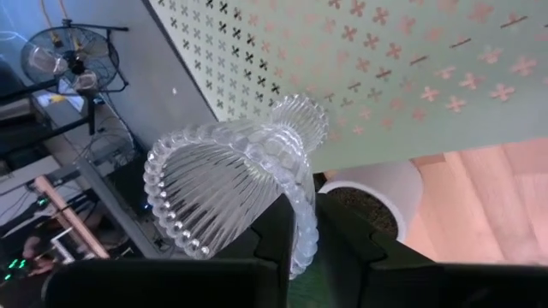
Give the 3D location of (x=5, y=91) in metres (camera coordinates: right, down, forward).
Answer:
(-2.531, -0.605, 2.568)

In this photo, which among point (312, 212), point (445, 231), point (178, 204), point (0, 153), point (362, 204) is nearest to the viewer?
point (312, 212)

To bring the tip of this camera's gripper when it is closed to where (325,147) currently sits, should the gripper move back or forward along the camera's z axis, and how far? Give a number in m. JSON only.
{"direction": "forward", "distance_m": 0.065}

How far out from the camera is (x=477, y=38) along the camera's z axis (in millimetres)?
105

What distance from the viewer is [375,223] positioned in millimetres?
272

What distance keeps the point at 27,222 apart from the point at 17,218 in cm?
6.9

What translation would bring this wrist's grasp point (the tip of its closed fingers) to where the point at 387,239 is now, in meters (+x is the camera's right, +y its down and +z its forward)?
(0.017, 0.001, -0.041)

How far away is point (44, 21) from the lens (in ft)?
7.569

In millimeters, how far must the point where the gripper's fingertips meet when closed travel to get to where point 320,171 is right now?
81

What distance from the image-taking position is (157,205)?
0.366 ft

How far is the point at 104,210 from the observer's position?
97.24 inches

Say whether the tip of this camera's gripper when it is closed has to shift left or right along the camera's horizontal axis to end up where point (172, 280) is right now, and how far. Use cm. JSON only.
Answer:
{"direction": "left", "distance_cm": 2.3}

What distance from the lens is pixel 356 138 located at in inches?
6.28

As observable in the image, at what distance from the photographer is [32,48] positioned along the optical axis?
181.0 centimetres

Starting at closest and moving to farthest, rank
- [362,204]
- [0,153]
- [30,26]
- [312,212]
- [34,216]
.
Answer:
[312,212]
[362,204]
[34,216]
[0,153]
[30,26]

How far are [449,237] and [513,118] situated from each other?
24.5cm

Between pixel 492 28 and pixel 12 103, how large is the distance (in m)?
3.664

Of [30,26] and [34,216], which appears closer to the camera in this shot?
[34,216]

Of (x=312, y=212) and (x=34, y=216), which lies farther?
(x=34, y=216)

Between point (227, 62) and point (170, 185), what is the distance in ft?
0.340

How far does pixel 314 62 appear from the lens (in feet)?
0.491

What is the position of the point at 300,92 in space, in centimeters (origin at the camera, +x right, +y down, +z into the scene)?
(1.4, -3.8, 16.5)

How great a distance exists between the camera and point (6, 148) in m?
2.278

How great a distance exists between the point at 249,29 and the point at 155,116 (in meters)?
2.139

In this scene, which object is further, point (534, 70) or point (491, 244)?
point (491, 244)

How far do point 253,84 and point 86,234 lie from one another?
246.3cm

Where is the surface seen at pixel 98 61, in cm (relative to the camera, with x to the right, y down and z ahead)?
(-129.9, -69.6, 199.9)
